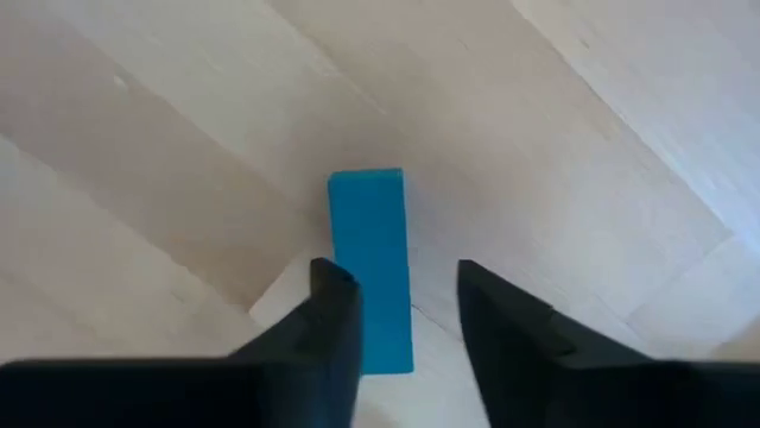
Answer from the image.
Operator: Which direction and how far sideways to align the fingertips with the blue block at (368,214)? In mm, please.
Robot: Around 13 millimetres left.
